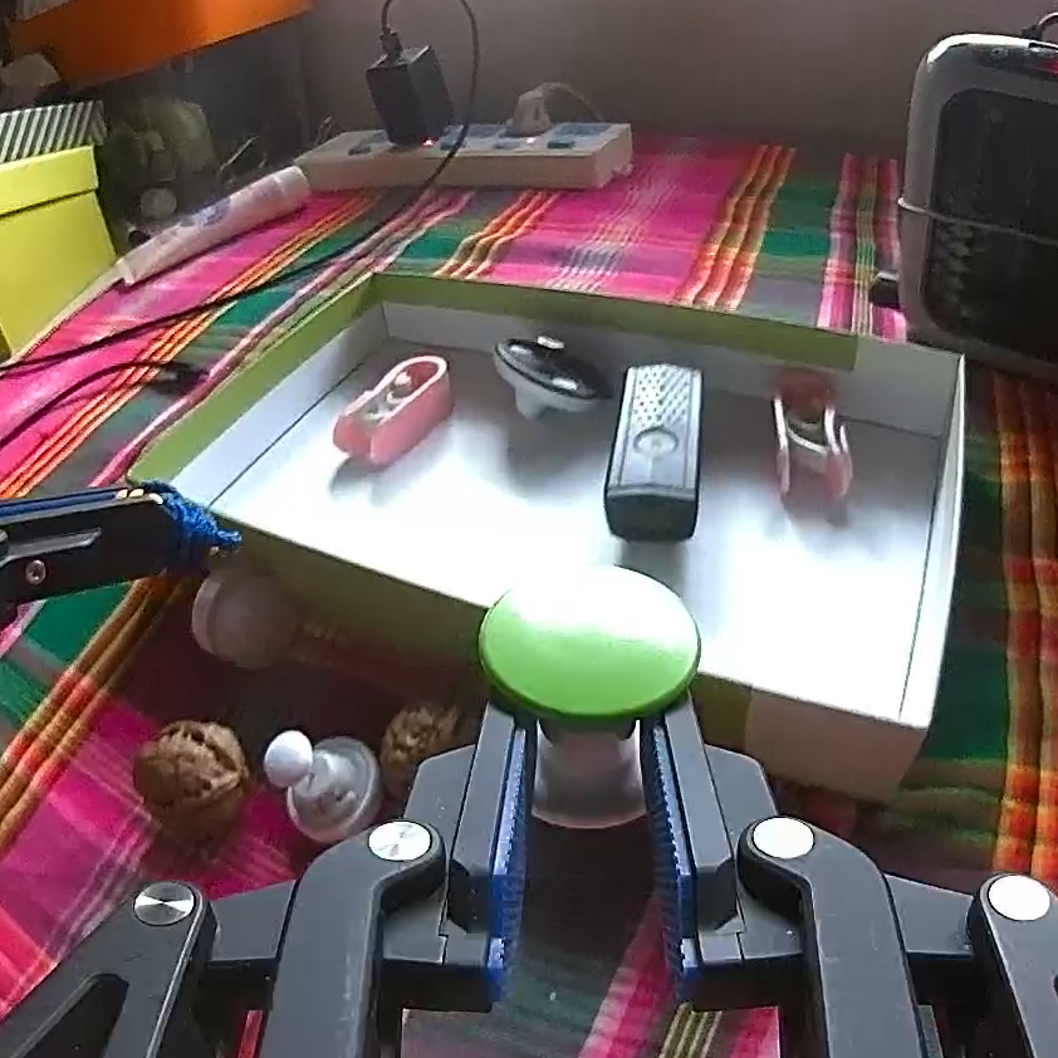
Query: If a scanner read this picture from top to bottom, which of the green-capped knob or the black remote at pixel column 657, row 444 would get scanned last?
Result: the green-capped knob
Query: Rebuilding this photo as paper cutout layers, should the black remote be placed in front of the green-capped knob?
Result: no
